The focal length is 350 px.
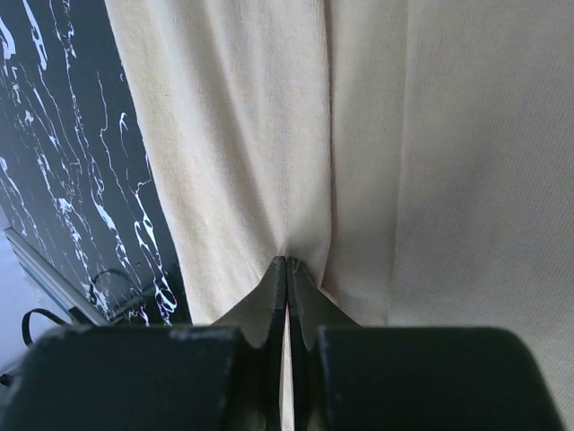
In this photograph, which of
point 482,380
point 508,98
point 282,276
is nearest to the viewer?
point 482,380

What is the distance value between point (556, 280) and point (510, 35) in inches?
2.37

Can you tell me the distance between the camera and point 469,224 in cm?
9.6

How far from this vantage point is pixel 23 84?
253 mm

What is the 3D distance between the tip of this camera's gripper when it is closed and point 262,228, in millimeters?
19

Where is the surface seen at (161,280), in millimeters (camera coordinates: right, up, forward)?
(-93, -44, 252)

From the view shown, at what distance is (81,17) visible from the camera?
0.566 feet

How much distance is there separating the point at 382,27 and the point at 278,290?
0.078 metres

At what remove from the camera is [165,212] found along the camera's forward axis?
182 mm

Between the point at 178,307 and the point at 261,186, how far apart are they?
152 mm

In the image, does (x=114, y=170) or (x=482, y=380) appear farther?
(x=114, y=170)

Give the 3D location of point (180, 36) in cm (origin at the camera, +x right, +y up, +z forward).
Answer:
(-4.1, 6.8, 12.9)

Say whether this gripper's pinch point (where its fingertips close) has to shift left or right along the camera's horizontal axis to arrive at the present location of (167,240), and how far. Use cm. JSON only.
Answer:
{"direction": "left", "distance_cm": 7.5}

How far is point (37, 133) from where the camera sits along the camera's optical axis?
0.280m

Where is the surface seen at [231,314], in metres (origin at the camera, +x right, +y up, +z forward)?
(-0.015, -0.024, 0.088)

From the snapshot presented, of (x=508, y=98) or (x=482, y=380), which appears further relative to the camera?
(x=508, y=98)

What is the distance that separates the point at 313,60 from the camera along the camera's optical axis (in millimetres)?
105

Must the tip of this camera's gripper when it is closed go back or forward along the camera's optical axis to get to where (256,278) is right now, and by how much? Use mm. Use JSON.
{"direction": "forward", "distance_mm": 20}

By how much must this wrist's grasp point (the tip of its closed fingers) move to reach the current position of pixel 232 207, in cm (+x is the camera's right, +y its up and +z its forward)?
(-2.4, 2.4, 0.4)

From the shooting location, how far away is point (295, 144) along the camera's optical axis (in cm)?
12.2

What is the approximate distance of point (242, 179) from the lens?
145mm

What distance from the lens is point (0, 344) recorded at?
62.7 cm

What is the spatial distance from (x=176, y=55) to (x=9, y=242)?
621mm

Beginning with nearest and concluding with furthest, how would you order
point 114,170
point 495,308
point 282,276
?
1. point 495,308
2. point 282,276
3. point 114,170

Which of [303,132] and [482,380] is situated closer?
[482,380]

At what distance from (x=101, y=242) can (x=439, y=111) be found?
291 mm

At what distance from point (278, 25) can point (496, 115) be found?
6.7 centimetres
